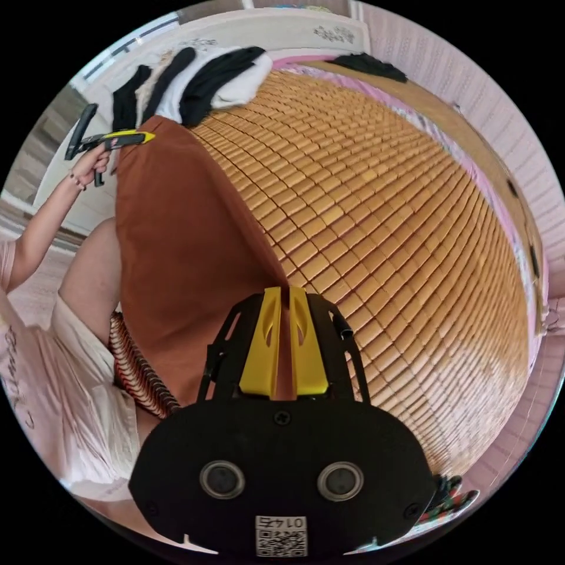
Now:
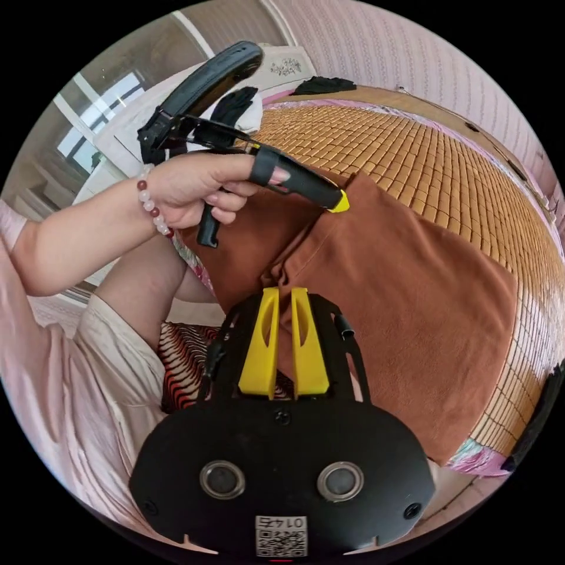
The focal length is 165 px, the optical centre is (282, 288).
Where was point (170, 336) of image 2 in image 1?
[117, 332]
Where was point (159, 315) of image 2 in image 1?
[108, 312]
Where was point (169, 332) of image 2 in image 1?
[117, 327]
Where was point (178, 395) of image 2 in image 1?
[122, 379]
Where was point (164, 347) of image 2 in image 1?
[113, 342]
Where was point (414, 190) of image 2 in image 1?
[366, 276]
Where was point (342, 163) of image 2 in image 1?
[298, 199]
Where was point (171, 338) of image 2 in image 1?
[118, 333]
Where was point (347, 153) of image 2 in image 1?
[318, 178]
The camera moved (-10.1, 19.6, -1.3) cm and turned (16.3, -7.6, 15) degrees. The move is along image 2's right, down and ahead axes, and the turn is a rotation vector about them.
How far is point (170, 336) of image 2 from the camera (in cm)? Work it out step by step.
In image 1: (117, 332)
Lens distortion: too large to triangulate
Estimated depth ≈ 29.4 cm
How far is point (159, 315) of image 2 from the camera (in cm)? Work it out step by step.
In image 1: (108, 312)
Lens distortion: too large to triangulate
Estimated depth ≈ 30.7 cm
